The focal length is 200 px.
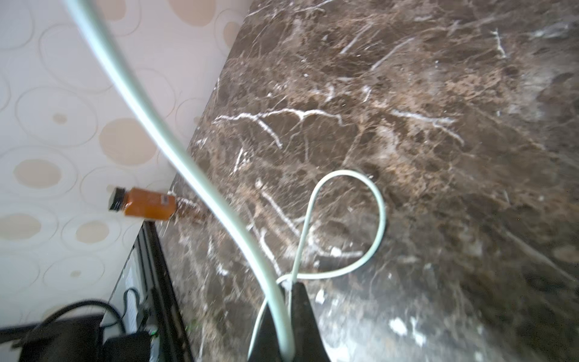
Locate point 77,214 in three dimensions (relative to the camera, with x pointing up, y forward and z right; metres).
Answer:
(-0.075, 0.456, -0.477)

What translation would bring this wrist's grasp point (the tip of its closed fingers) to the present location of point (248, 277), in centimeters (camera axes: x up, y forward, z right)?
(-6.2, 15.0, -4.8)

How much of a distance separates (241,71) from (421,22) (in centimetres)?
31.3

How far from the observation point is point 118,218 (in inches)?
20.07

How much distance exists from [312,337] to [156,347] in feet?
1.286

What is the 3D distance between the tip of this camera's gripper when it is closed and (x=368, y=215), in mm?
107

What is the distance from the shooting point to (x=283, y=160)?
259 mm

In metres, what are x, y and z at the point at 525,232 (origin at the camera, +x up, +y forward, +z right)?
(-0.029, 0.115, 0.134)

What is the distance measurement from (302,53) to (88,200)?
0.547 m

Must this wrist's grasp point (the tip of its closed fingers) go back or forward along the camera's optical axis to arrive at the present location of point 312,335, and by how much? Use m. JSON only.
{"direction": "back", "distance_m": 0.031}

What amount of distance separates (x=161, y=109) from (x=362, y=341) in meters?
0.558

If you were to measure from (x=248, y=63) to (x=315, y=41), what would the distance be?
16.3cm

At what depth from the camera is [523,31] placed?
0.138m

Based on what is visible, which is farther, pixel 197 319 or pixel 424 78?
pixel 197 319

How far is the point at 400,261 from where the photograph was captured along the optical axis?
0.150m

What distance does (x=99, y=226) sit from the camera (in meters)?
0.490

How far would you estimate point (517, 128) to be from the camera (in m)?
0.128

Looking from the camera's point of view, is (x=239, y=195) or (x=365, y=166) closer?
(x=365, y=166)

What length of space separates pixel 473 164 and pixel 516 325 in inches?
3.44

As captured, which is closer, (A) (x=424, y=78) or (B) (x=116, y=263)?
(A) (x=424, y=78)

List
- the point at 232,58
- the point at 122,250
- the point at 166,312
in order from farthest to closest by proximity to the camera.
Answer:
the point at 122,250 → the point at 232,58 → the point at 166,312

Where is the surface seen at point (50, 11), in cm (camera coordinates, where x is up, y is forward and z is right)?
(26.3, 34.1, -40.0)

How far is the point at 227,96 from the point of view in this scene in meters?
0.417

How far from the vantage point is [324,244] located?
19.2 centimetres

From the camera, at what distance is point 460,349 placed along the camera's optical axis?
11.9 cm

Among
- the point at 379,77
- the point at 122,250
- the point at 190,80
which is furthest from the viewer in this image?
the point at 122,250

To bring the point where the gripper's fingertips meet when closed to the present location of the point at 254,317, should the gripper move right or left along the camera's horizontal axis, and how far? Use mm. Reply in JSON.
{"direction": "left", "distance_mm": 37}
